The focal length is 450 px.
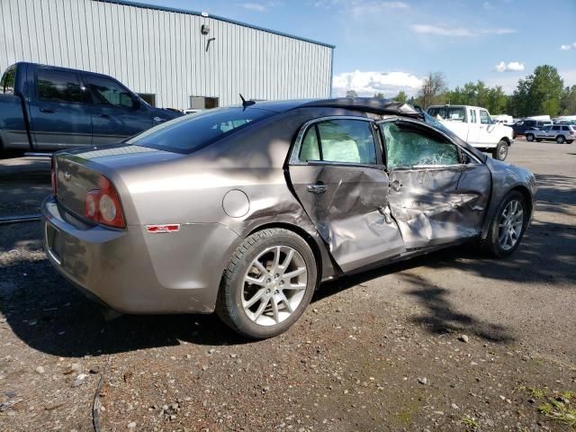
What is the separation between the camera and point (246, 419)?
88.2 inches

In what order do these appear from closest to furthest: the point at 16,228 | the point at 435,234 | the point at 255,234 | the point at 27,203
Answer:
the point at 255,234, the point at 435,234, the point at 16,228, the point at 27,203

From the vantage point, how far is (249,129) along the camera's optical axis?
3020mm

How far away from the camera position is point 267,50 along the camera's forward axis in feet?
76.1

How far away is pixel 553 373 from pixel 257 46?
2245cm

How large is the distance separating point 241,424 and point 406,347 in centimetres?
127

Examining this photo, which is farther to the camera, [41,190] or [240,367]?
[41,190]

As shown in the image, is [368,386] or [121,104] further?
[121,104]

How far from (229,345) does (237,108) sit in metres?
1.88

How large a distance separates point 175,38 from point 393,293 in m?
19.3

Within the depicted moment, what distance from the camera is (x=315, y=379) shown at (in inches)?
102

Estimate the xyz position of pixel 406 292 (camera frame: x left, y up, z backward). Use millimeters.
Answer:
(-1019, -655, -3865)

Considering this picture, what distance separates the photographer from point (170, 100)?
805 inches

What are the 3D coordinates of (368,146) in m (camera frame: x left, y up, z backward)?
(-0.65, 0.56, -3.61)

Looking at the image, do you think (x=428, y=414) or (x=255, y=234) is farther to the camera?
(x=255, y=234)

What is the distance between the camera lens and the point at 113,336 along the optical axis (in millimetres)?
3000

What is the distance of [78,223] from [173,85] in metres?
19.1

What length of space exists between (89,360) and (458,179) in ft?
11.3

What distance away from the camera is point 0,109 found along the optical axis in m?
7.47

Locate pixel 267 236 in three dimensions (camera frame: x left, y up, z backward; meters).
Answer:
(0.13, -0.13, -2.84)

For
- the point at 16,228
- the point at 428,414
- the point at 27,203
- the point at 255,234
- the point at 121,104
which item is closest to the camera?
the point at 428,414

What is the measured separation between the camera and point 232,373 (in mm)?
2631

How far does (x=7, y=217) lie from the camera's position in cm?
552
